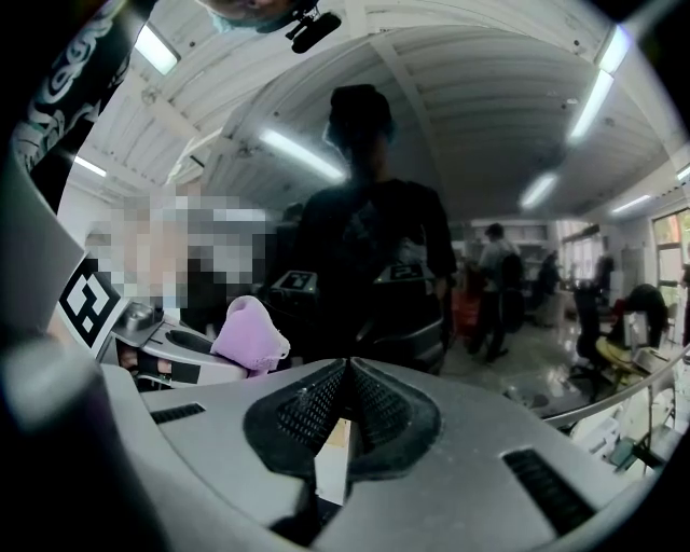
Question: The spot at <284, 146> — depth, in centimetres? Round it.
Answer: 141 cm

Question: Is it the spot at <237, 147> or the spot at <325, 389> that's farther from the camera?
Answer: the spot at <237, 147>

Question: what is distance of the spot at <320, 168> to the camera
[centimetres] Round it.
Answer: 185 cm

